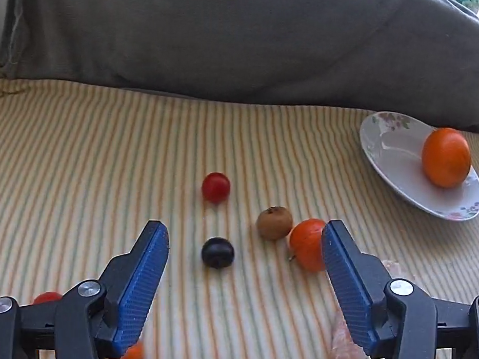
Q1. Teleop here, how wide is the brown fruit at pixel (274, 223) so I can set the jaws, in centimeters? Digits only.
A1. 2.9

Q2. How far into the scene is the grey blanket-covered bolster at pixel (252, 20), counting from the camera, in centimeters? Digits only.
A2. 30.1

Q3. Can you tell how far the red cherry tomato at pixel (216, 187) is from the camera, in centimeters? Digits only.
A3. 25.5

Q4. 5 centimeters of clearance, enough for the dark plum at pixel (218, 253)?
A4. Yes.

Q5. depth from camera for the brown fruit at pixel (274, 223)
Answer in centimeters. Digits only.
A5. 23.4

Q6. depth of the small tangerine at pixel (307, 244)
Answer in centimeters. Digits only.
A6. 21.5

